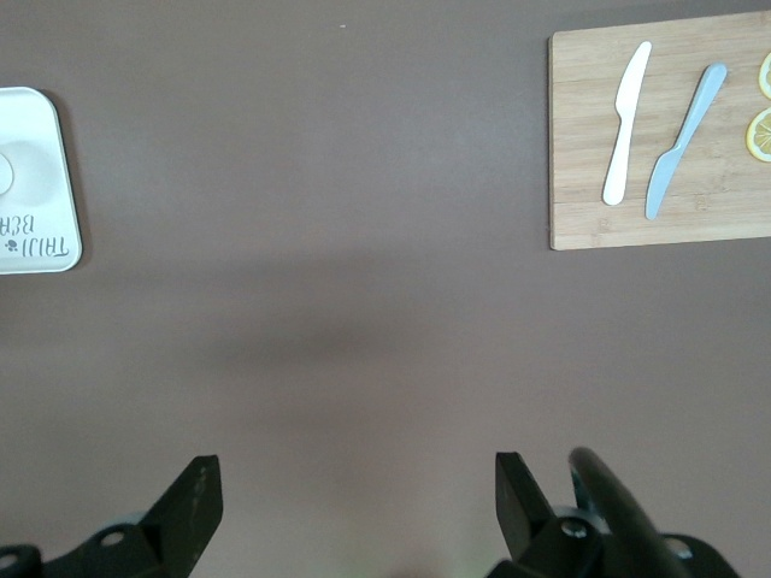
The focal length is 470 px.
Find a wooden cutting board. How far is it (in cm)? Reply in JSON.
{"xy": [718, 193], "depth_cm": 52.7}
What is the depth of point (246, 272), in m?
0.58
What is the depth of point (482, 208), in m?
0.55
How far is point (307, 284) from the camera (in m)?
0.58
